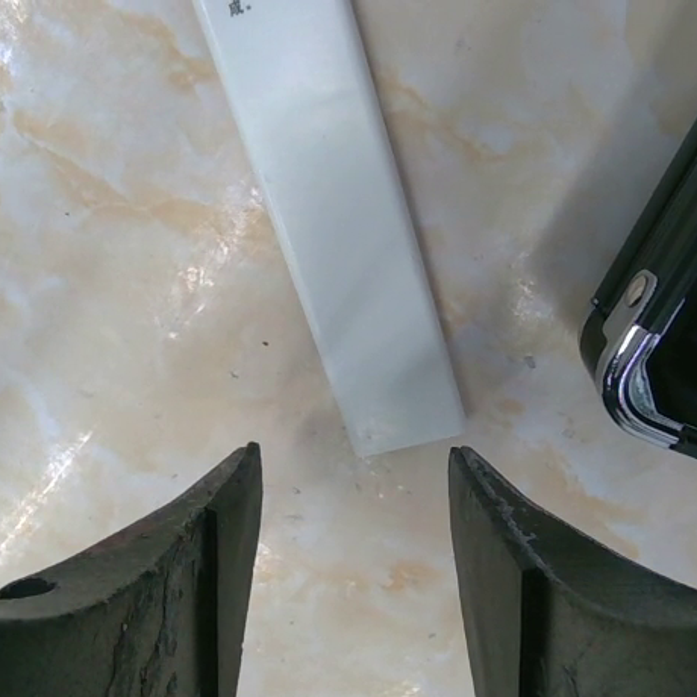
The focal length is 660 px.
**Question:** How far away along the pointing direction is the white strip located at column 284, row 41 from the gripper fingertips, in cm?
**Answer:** Close to 5.1 cm.

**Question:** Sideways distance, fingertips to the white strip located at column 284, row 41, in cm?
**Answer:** 1.3 cm to the left, approximately.

